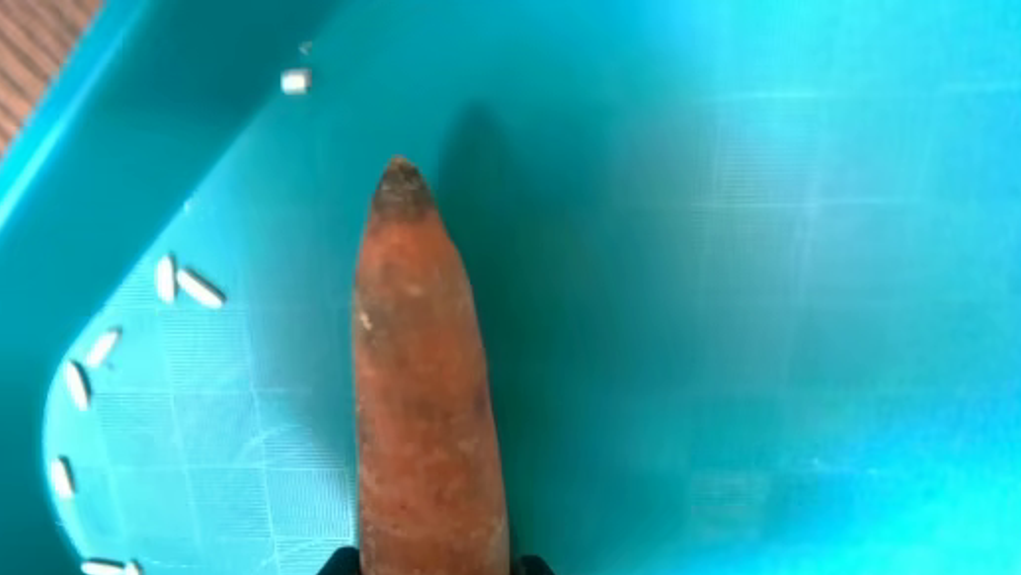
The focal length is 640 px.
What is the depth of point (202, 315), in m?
0.091
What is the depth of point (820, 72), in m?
0.076
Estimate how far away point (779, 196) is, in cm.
8.1
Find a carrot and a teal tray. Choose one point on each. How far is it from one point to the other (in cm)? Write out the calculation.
Carrot: pixel (431, 483), depth: about 7.6 cm
Teal tray: pixel (751, 180), depth: about 8.1 cm
Difference in the image plane: about 5.5 cm
Depth difference = 8.1 - 7.6 = 0.5 cm
Straight-line distance = sqrt(difference in the image plane^2 + depth difference^2) = sqrt(5.5^2 + 0.5^2) = 5.5 cm
